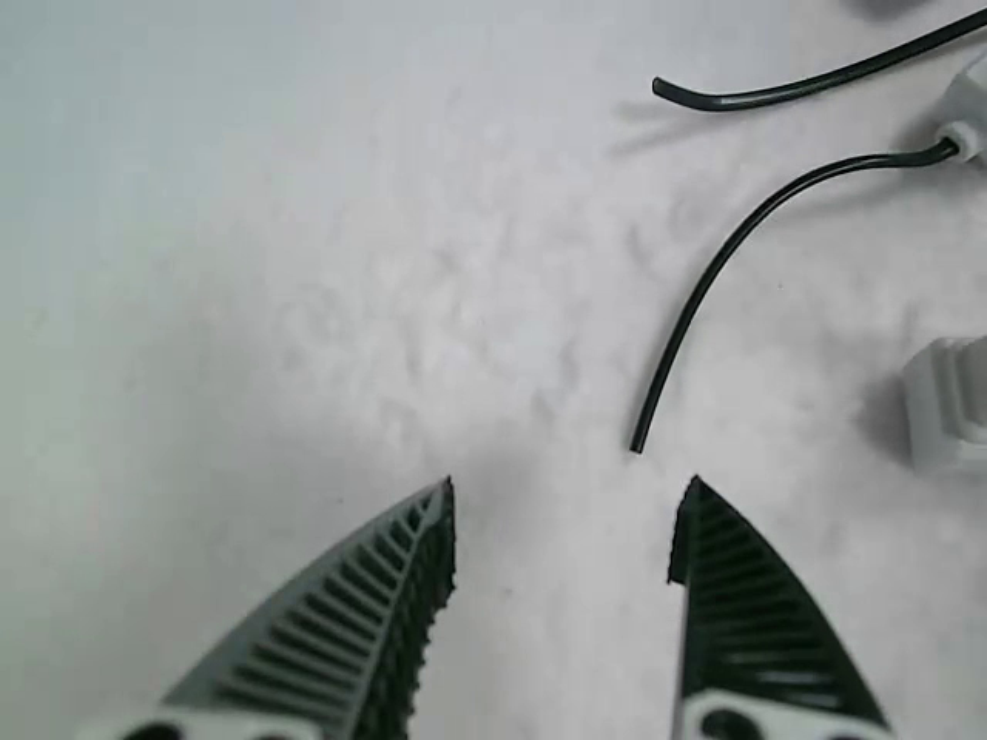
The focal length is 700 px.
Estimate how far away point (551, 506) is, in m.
0.164
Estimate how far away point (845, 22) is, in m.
0.190
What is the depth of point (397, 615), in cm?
9.3
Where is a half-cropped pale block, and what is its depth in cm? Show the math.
Location: (949, 404)
Edges: (944, 338), (944, 470)
Span in pixels = 470 − 338 = 132 px
Real span ≈ 2.8 cm
Depth = focal length × real span ÷ span in pixels = 700 × 2.8 ÷ 132 = 14.8 cm
